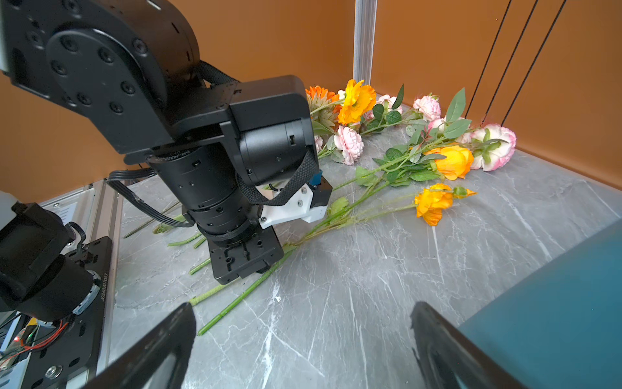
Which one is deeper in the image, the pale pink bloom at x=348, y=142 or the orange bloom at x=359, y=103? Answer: the pale pink bloom
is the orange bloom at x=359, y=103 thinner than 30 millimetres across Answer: no
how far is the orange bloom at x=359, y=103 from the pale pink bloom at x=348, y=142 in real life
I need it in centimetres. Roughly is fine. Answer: 10 centimetres
